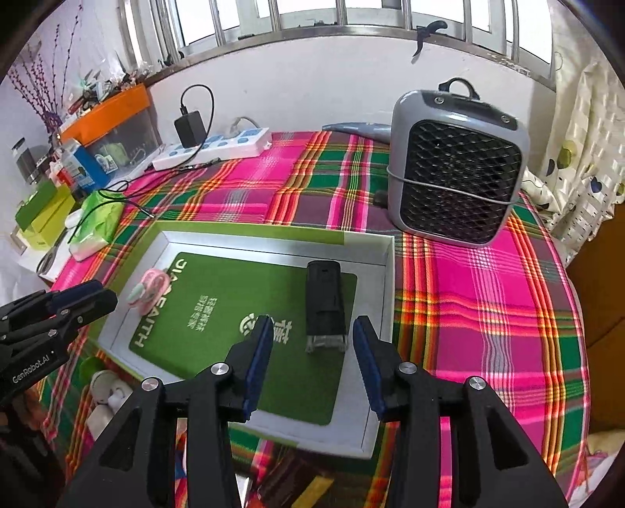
0.01 meters wide hole, the black stamp-like block near (326, 307) pass or not
(yes/no)

No.

Which of these two is further from the camera: the grey fan heater near (455, 168), the shallow green-rimmed box near (249, 237)?

shallow green-rimmed box

camera to the black stamp-like block near (326, 307) distance pls
Answer in m.

0.151

